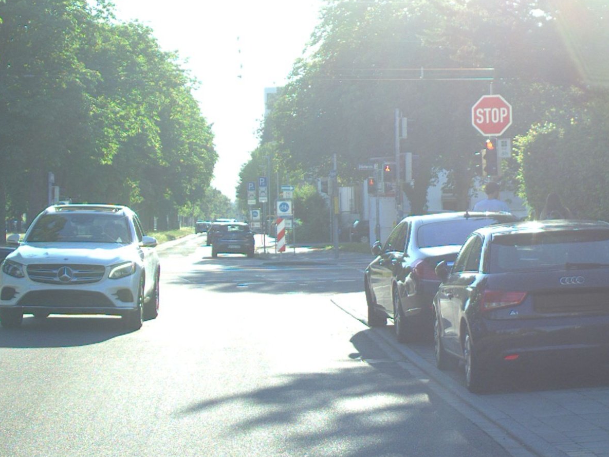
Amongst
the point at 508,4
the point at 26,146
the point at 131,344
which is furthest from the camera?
the point at 26,146

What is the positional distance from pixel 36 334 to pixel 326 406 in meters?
8.96

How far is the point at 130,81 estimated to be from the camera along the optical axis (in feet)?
245

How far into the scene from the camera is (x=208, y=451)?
451 inches

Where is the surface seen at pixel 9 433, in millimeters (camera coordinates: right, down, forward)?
(-2077, 1431, 12397)

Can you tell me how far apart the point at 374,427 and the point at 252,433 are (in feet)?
3.14

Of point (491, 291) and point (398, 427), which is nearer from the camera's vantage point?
point (398, 427)

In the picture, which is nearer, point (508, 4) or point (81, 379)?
point (81, 379)

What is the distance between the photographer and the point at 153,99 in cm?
7912

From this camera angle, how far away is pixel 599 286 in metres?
14.3

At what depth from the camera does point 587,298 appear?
14.3 metres

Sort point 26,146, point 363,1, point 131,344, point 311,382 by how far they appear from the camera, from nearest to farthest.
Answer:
point 311,382
point 131,344
point 26,146
point 363,1

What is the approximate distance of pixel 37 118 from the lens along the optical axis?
65135 mm

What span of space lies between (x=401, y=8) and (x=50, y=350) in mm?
54772

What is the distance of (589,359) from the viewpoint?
14.2 metres

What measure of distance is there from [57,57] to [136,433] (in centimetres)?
5739

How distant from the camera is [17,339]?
845 inches

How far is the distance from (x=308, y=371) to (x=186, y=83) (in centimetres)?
6101

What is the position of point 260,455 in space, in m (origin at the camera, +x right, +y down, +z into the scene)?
(-0.28, 1.43, 11.17)

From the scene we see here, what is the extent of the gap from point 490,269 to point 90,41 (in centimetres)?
6252

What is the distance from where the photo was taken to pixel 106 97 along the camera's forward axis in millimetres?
66953

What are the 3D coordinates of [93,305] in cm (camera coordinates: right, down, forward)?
(-278, 101, 2326)

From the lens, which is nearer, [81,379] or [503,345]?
[503,345]
